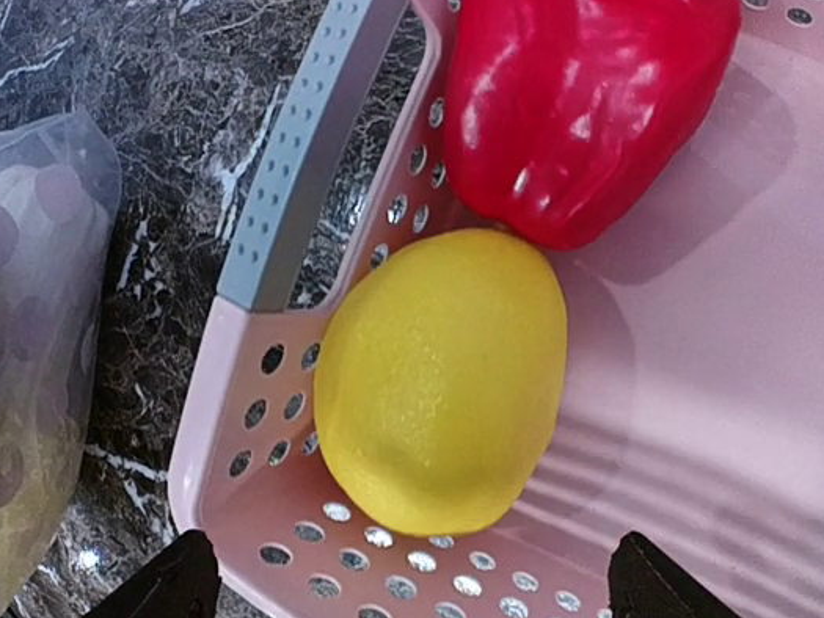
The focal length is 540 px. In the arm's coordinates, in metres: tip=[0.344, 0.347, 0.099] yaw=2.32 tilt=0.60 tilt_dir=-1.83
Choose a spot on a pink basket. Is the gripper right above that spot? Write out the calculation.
Pink basket: at (746, 414)
Where the gripper would land: (453, 521)
Offset right in the picture ~ 0.080 m
Offset up in the picture ~ 0.016 m
Picture right, in the arm's axes = (cos(yaw), sin(yaw)) = (cos(2.32), sin(2.32)) = (-0.681, 0.732)
Picture up, in the arm's axes = (-sin(yaw), cos(yaw)) = (-0.732, -0.681)
Move = offset right * picture right + offset up * picture up = 0.080 * (-0.681, 0.732) + 0.016 * (-0.732, -0.681) = (-0.066, 0.048) m
New position = tip + move = (0.344, 0.347) + (-0.066, 0.048) = (0.278, 0.395) m
Distance to move = sqrt((-0.066)**2 + 0.048**2) = 0.082 m
Lined up (within 0.02 m)? 0.082 >= 0.02, so no
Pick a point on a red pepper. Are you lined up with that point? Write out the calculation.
Red pepper: at (600, 27)
Where the gripper would land: (453, 521)
Offset right in the picture ~ 0.038 m
Offset up in the picture ~ 0.110 m
Picture right, in the arm's axes = (cos(yaw), sin(yaw)) = (cos(2.32), sin(2.32)) = (-0.681, 0.732)
Picture up, in the arm's axes = (-sin(yaw), cos(yaw)) = (-0.732, -0.681)
Move = offset right * picture right + offset up * picture up = 0.038 * (-0.681, 0.732) + 0.110 * (-0.732, -0.681) = (-0.106, -0.047) m
New position = tip + move = (0.344, 0.347) + (-0.106, -0.047) = (0.238, 0.300) m
Distance to move = sqrt((-0.106)**2 + (-0.047)**2) = 0.116 m
Lined up (within 0.02 m)? 0.116 >= 0.02, so no
